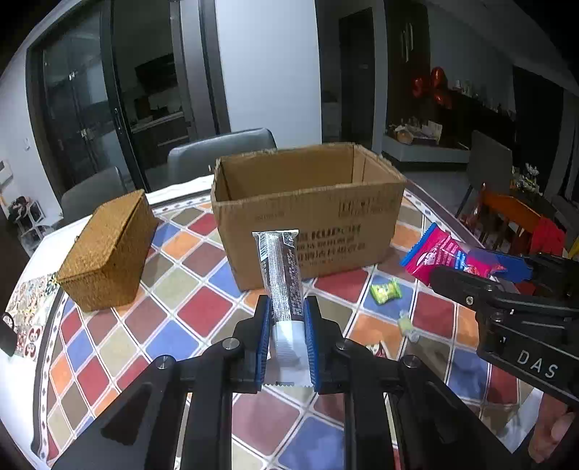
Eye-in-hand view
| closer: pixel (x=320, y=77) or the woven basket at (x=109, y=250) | the woven basket at (x=109, y=250) |
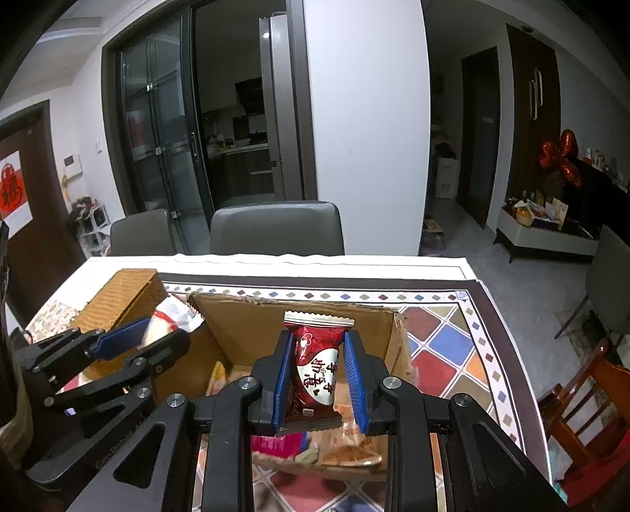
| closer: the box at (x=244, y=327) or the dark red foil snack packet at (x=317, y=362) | the dark red foil snack packet |
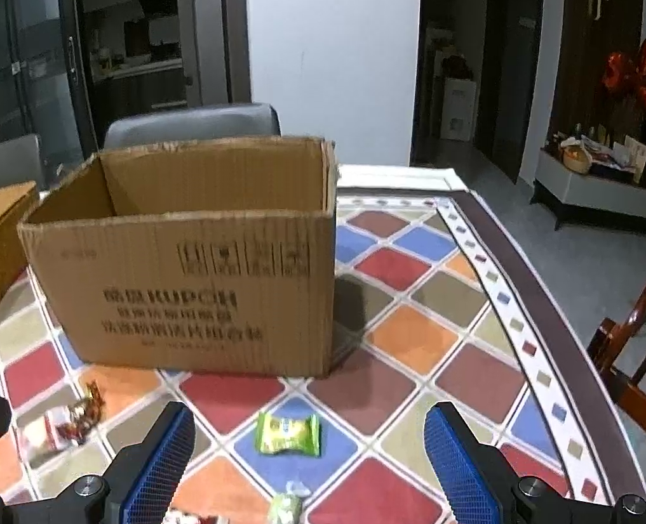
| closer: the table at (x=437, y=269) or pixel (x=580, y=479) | pixel (x=580, y=479) |
